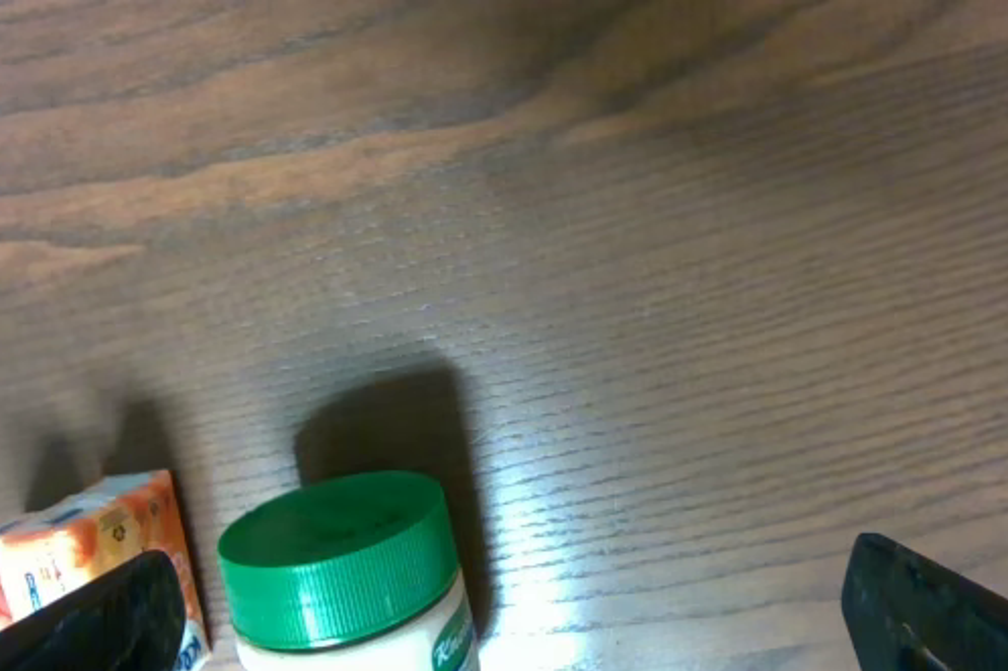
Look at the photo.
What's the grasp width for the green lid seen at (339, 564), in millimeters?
59 mm
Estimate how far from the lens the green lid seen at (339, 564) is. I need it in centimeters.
16.1 cm
